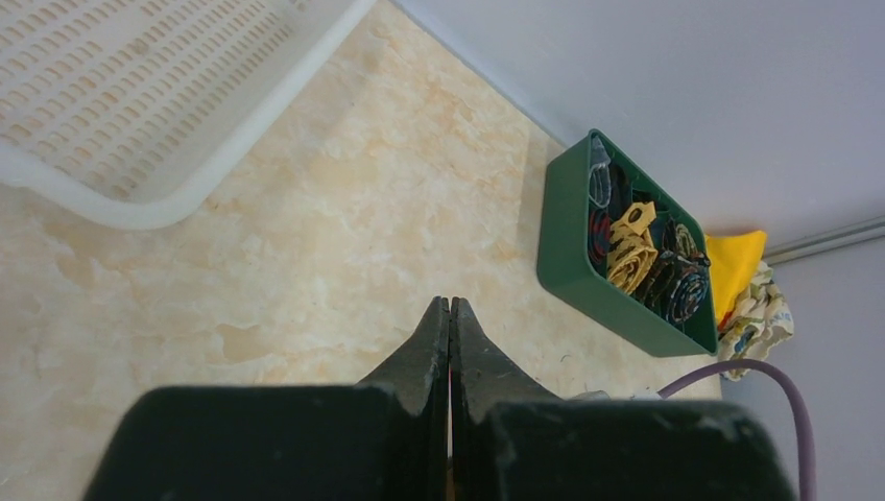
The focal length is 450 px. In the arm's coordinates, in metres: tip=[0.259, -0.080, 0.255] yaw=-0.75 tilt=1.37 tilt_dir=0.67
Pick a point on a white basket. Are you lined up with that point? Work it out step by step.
White basket: pixel (148, 84)
Where the gripper would land if it went straight down: (244, 394)
Gap right in the image ≈ -0.119 m
Gap up in the image ≈ 0.219 m
Image right, in the arm's axes = (cos(yaw), sin(yaw)) = (cos(-0.75), sin(-0.75)) = (0.732, -0.682)
Image up, in the arm's axes = (-sin(yaw), cos(yaw)) = (0.682, 0.732)
Move = gap right × image right + gap up × image up = -0.119 × (0.732, -0.682) + 0.219 × (0.682, 0.732) = (0.062, 0.241) m
New position = tip + move = (0.259, -0.080) + (0.062, 0.241) = (0.321, 0.161) m
Distance to move = √(0.062² + 0.241²) = 0.249 m
Lined up (within 0.02 m)? 0.249 ≥ 0.02, so no
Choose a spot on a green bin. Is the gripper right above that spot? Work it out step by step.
Green bin: pixel (570, 279)
Where the gripper would land if it went straight down: (244, 394)
Gap right in the image ≈ 0.323 m
Gap up in the image ≈ 0.155 m
Image right, in the arm's axes = (cos(yaw), sin(yaw)) = (cos(-0.75), sin(-0.75)) = (0.732, -0.682)
Image up, in the arm's axes = (-sin(yaw), cos(yaw)) = (0.682, 0.732)
Move = gap right × image right + gap up × image up = 0.323 × (0.732, -0.682) + 0.155 × (0.682, 0.732) = (0.342, -0.107) m
New position = tip + move = (0.259, -0.080) + (0.342, -0.107) = (0.601, -0.187) m
Distance to move = √(0.342² + (-0.107)²) = 0.358 m
Lined up (within 0.02 m)? 0.358 ≥ 0.02, so no
